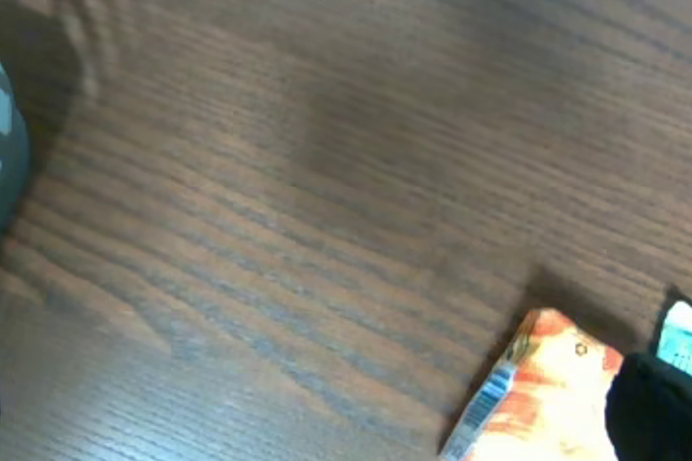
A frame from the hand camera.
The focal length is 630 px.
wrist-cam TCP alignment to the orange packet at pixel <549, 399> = right by 9.2 centimetres / down by 10.4 centimetres
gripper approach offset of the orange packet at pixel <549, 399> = 9.7 centimetres
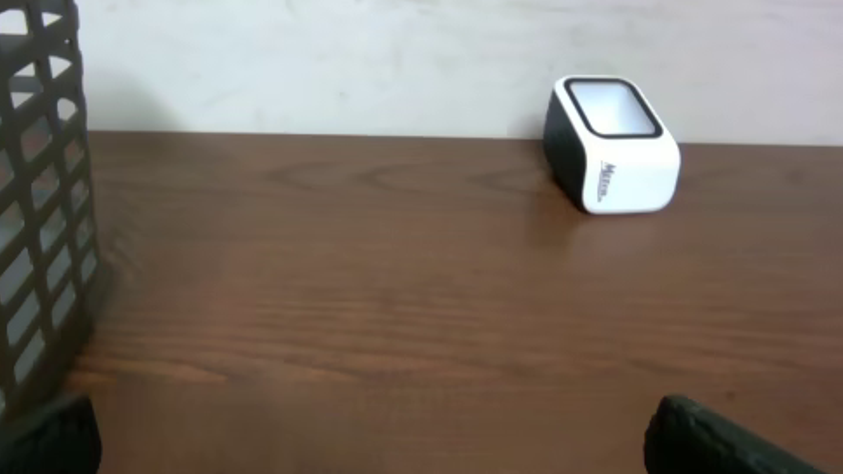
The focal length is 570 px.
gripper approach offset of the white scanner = 37.2 centimetres
